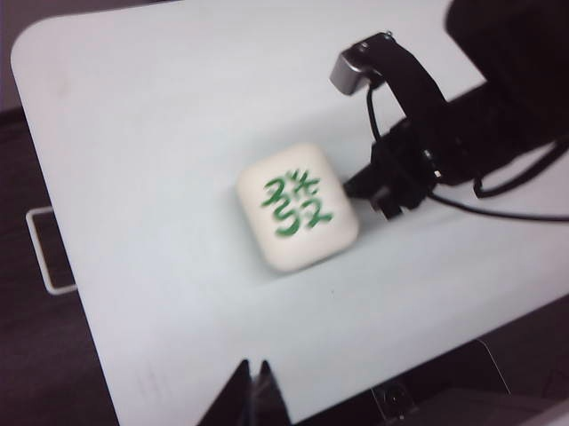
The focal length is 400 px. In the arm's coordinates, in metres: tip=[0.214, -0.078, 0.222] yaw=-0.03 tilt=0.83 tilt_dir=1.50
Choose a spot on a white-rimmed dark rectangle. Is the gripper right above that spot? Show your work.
White-rimmed dark rectangle: at (49, 248)
Spot straight below the gripper: (262, 354)
Offset right in the picture ≈ -0.211 m
Offset up in the picture ≈ 0.092 m
Picture right, in the arm's axes = (cos(yaw), sin(yaw)) = (cos(-0.03), sin(-0.03)) = (1.000, -0.030)
Picture up, in the arm's axes = (-sin(yaw), cos(yaw)) = (0.030, 1.000)
Move = offset right × picture right + offset up × picture up = -0.211 × (1.000, -0.030) + 0.092 × (0.030, 1.000) = (-0.208, 0.098) m
New position = tip + move = (0.214, -0.078) + (-0.208, 0.098) = (0.006, 0.020) m
Length of the move = √((-0.208)² + 0.098²) = 0.230 m
Lined up (within 0.02 m)? 0.230 ≥ 0.02, so no
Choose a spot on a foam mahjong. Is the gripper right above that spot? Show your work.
Foam mahjong: at (295, 207)
Spot straight below the gripper: (262, 354)
Offset right in the picture ≈ 0.023 m
Offset up in the picture ≈ 0.117 m
Picture right, in the arm's axes = (cos(yaw), sin(yaw)) = (cos(-0.03), sin(-0.03)) = (1.000, -0.030)
Picture up, in the arm's axes = (-sin(yaw), cos(yaw)) = (0.030, 1.000)
Move = offset right × picture right + offset up × picture up = 0.023 × (1.000, -0.030) + 0.117 × (0.030, 1.000) = (0.027, 0.116) m
New position = tip + move = (0.214, -0.078) + (0.027, 0.116) = (0.241, 0.038) m
Length of the move = √(0.027² + 0.116²) = 0.119 m
Lined up (within 0.02 m)? 0.119 ≥ 0.02, so no
